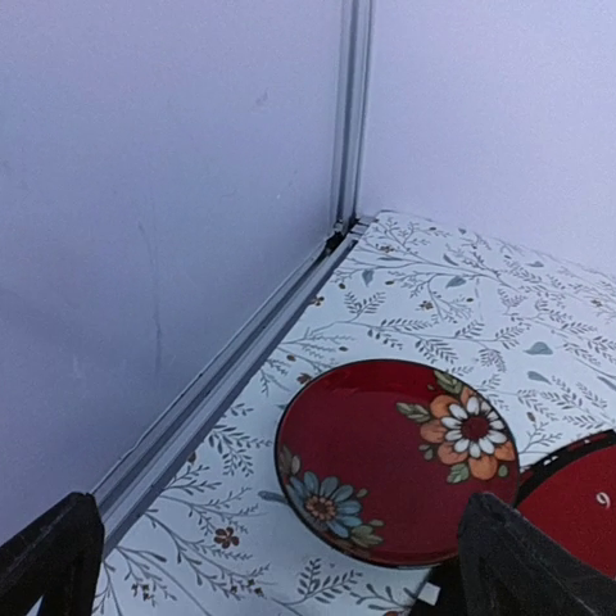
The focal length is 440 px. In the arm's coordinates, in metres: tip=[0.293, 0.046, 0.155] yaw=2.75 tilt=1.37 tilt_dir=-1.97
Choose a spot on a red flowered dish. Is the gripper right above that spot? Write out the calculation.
Red flowered dish: pixel (398, 460)
Where the gripper would land: below the image
Offset right in the image ≈ 0.080 m
Offset up in the image ≈ 0.105 m
Image right, in the arm's axes = (cos(yaw), sin(yaw)) = (cos(2.75), sin(2.75)) = (-0.924, 0.382)
Image up, in the arm's axes = (-sin(yaw), cos(yaw)) = (-0.382, -0.924)
Move = offset right × image right + offset up × image up = 0.080 × (-0.924, 0.382) + 0.105 × (-0.382, -0.924) = (-0.114, -0.066) m
Goal = tip + move = (0.293, 0.046) + (-0.114, -0.066) = (0.179, -0.020) m
Distance to move = √((-0.114)² + (-0.066)²) = 0.132 m
Lined up (within 0.02 m)? 0.132 ≥ 0.02, so no
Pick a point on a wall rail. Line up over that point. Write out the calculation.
Wall rail: pixel (221, 384)
Where the gripper would land: below the image
Offset right in the image ≈ -0.042 m
Offset up in the image ≈ 0.189 m
Image right, in the arm's axes = (cos(yaw), sin(yaw)) = (cos(2.75), sin(2.75)) = (-0.924, 0.382)
Image up, in the arm's axes = (-sin(yaw), cos(yaw)) = (-0.382, -0.924)
Move = offset right × image right + offset up × image up = -0.042 × (-0.924, 0.382) + 0.189 × (-0.382, -0.924) = (-0.033, -0.191) m
Goal = tip + move = (0.293, 0.046) + (-0.033, -0.191) = (0.260, -0.145) m
Distance to move = √((-0.033)² + (-0.191)²) = 0.194 m
Already lined up (within 0.02 m)? 0.194 ≥ 0.02, so no
